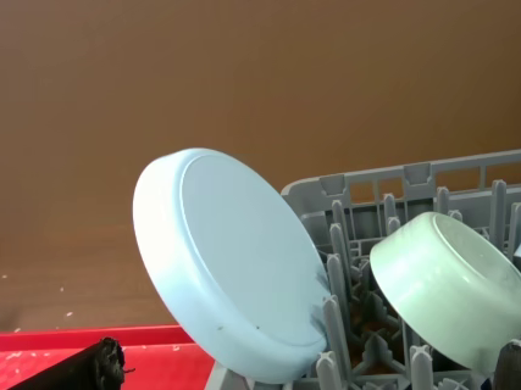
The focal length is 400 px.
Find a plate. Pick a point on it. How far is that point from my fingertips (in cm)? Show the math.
Where the fingertips would meet: pixel (306, 363), depth ~ 9.5 cm
Plate: pixel (227, 261), depth ~ 23.3 cm
Forward = object depth - fingertip depth = 23.3 - 9.5 = 13.8 cm
Right of the fingertips ~ -4.7 cm
Down from the fingertips ~ -0.9 cm
Straight-line distance = sqrt(forward**2 + right**2 + down**2) = sqrt(13.8**2 + (-4.7)**2 + (-0.9)**2) = 14.6 cm
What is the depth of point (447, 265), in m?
0.24
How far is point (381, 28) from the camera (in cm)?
51.2
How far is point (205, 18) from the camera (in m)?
0.53
